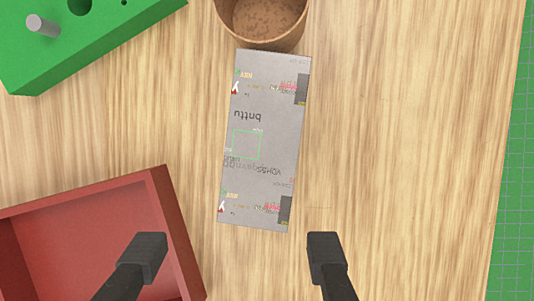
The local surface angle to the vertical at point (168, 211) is 1 deg.
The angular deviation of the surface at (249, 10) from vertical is 90 deg.
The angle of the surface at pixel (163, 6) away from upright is 0 deg.
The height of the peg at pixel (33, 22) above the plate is 0.023 m.
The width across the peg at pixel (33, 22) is 0.014 m.
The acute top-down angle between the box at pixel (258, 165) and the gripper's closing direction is 82 deg.
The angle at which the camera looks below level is 82 deg.
